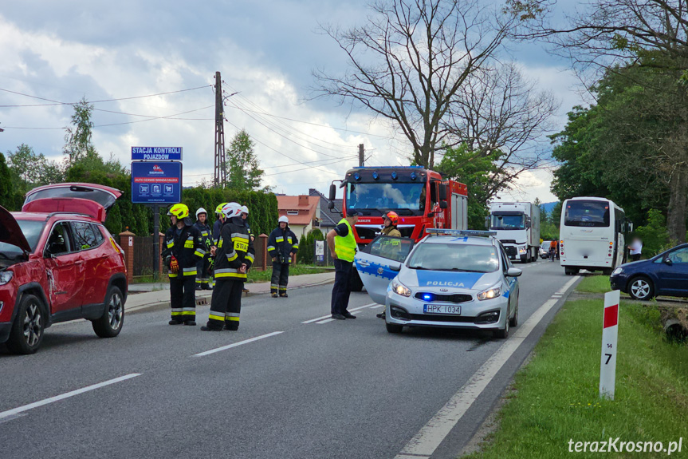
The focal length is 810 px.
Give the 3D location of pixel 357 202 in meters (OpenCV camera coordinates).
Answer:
(0.38, -0.75, 22.44)

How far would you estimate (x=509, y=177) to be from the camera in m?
54.0

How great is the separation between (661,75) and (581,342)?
2059 cm

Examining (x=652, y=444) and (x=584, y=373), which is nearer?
(x=652, y=444)

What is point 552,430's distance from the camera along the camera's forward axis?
581cm

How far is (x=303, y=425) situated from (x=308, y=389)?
1477 millimetres

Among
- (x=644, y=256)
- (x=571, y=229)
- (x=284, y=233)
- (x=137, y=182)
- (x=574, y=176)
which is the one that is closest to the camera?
(x=284, y=233)

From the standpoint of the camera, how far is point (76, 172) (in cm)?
2448

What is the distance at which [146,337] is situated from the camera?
37.9 ft

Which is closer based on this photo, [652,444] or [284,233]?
[652,444]

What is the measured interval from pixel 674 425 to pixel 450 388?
2.08m

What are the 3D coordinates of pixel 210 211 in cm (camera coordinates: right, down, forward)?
(-489, -64, 2973)

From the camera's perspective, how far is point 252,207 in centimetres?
3384

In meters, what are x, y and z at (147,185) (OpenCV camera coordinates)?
(-5.80, -1.29, 23.83)

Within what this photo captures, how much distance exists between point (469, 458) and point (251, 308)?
1183 cm

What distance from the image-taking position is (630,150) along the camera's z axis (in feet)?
134

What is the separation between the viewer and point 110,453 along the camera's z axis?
5246 mm

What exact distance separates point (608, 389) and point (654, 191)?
3644cm

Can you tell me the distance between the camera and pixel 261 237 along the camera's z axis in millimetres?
31344

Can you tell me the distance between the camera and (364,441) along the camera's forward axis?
18.8ft

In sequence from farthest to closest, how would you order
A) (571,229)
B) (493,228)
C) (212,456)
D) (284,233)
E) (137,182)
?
1. (493,228)
2. (571,229)
3. (137,182)
4. (284,233)
5. (212,456)

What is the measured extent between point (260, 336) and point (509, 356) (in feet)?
12.0

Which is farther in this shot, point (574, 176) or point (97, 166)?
point (97, 166)
